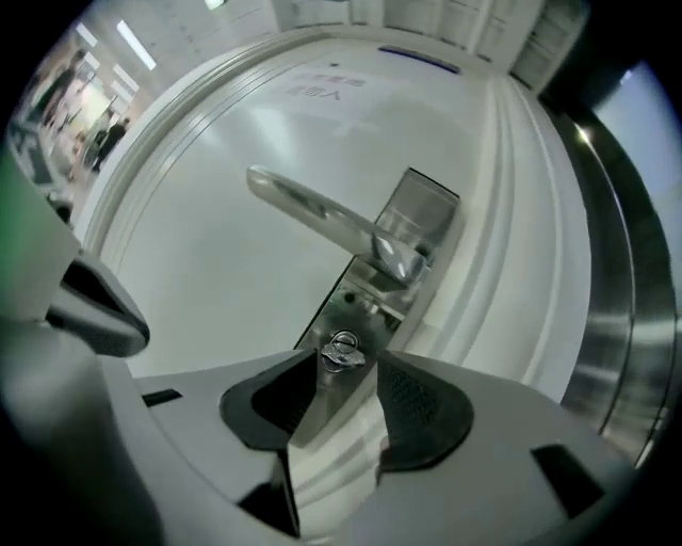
What depth does the camera see the steel plate at (369,300) at? Use centimetres. Digits only.
13.4
Let me check the distance from the steel plate at (369,300) to the small silver key at (343,351). Use centimetres. Digits only.
4.8
Tell me if the small silver key at (343,351) is farther away than point (360,140). Yes or no?
no
Report the depth value at point (444,309). Use centimetres. Digits only.
11.9
